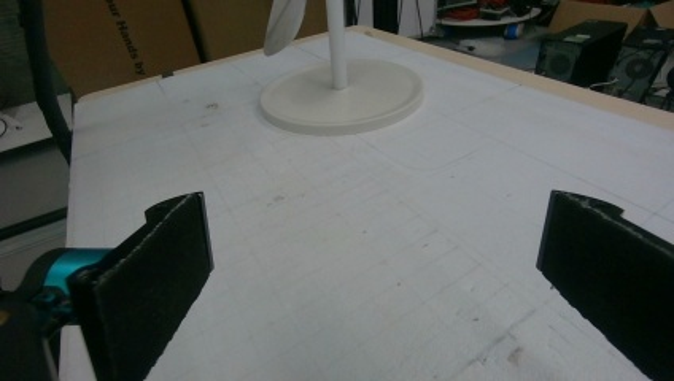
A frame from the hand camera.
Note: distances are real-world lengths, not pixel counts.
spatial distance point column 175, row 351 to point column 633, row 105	18.7 in
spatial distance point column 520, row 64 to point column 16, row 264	115.3 in
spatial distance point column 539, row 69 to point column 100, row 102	68.9 in
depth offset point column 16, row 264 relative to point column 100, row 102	26.4 in
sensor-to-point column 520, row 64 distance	95.0 in
